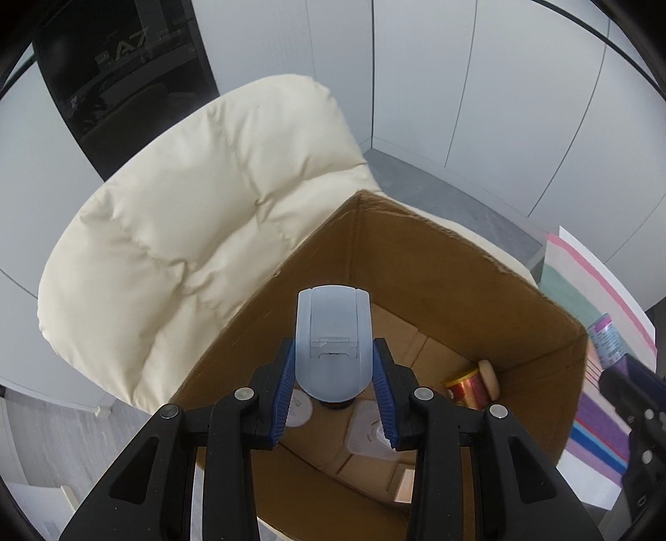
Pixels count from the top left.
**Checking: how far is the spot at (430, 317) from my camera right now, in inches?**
Approx. 13.3 in

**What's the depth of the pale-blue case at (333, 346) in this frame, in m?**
Approx. 0.122 m

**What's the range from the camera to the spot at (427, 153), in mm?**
Approx. 1074 mm

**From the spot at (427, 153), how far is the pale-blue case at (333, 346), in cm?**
Approx. 124.6 cm

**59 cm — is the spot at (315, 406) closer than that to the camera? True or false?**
True

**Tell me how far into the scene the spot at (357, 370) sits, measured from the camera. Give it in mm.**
Approx. 117 mm

